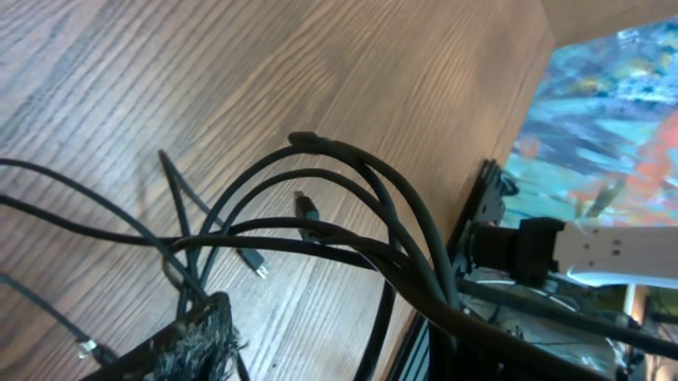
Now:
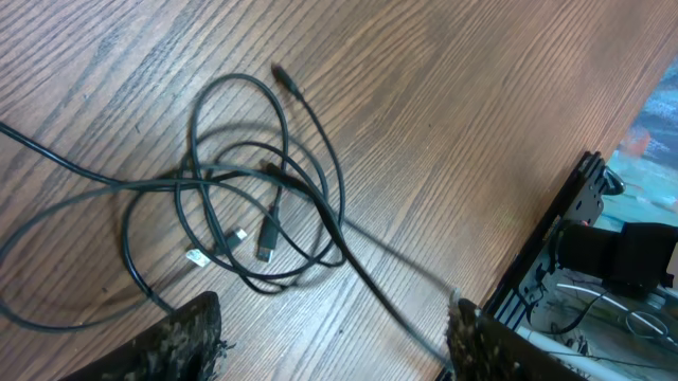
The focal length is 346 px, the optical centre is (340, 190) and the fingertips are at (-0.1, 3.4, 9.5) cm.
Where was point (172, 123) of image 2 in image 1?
[60, 173]
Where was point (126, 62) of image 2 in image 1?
out of view
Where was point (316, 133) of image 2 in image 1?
[226, 168]
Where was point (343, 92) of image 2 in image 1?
[250, 126]
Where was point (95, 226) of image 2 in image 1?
out of view
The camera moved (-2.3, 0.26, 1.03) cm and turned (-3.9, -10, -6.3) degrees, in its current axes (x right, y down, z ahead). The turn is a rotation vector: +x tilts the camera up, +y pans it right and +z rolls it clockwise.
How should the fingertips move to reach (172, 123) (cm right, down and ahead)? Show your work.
In image 1: (60, 173)
Lens distortion: small, but the point shifts too little to triangulate reliably
Depth ≈ 26.1 cm
Right of the camera ≈ -12.8 cm
Down from the camera ≈ -5.2 cm
Offset = (right, down, depth) - fingertips = (-12.8, -5.2, 26.1) - (-0.1, 3.4, 9.5) = (-12.7, -8.6, 16.6) cm
Would the fingertips close on that exact spot? no
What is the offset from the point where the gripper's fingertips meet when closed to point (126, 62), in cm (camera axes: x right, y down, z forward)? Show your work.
In image 1: out of view, so can't triangulate
Depth ≈ 24.2 cm
Right of the camera ≈ -15.1 cm
Down from the camera ≈ -9.1 cm
Offset = (right, down, depth) - fingertips = (-15.1, -9.1, 24.2) - (-0.1, 3.4, 9.5) = (-15.0, -12.5, 14.7) cm
Would the fingertips close on that exact spot? no
